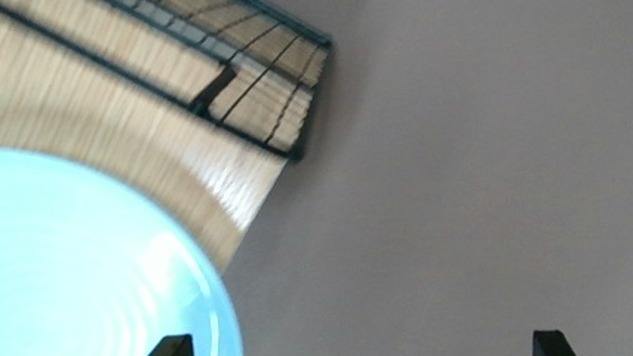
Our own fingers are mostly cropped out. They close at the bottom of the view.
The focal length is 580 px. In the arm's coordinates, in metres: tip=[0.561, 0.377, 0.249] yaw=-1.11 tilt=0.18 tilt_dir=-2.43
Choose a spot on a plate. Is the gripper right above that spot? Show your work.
Plate: pixel (61, 273)
Going straight down, the gripper lands at: (366, 116)
Offset right in the picture ≈ -0.131 m
Offset up in the picture ≈ -0.022 m
Picture right, in the arm's axes = (cos(yaw), sin(yaw)) = (cos(-1.11), sin(-1.11)) = (0.445, -0.896)
Picture up, in the arm's axes = (-sin(yaw), cos(yaw)) = (0.896, 0.445)
Move = offset right × picture right + offset up × picture up = -0.131 × (0.445, -0.896) + (-0.022) × (0.896, 0.445) = (-0.078, 0.108) m
Target = tip + move = (0.561, 0.377) + (-0.078, 0.108) = (0.483, 0.485) m
Distance to move = √((-0.078)² + 0.108²) = 0.133 m
Lined up (within 0.02 m)? 0.133 ≥ 0.02, so no
